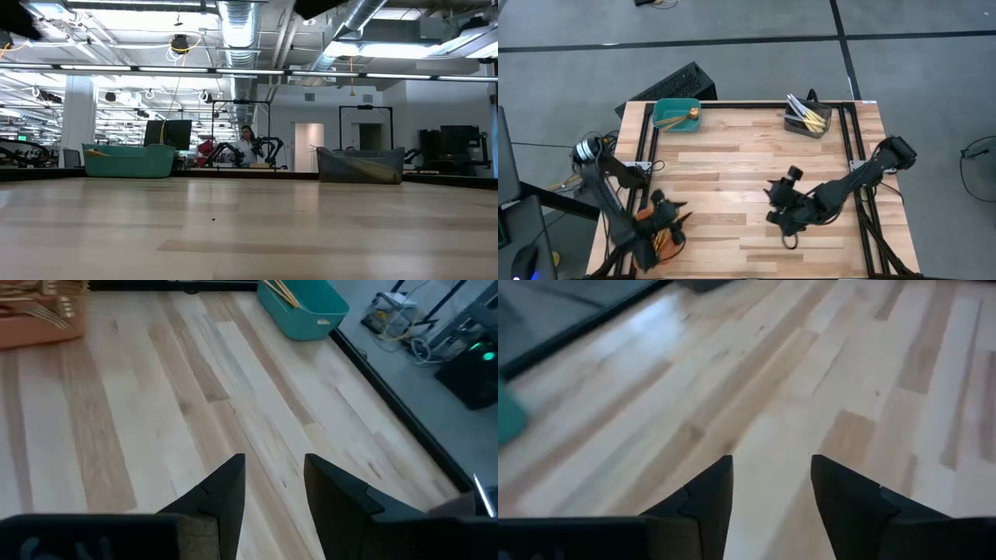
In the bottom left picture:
### What's the horizontal offset of the orange bin located at (43, 327) from the tool tip in this view, in cm?
About 29.5 cm left, I think.

### wrist cam says up or down from the tool axis for the orange bin located at (43, 327)?
Camera frame says up.

### From the tips of the fingers, how far forward along the approach axis is the orange bin located at (43, 327), in cm?
26.2 cm or so.

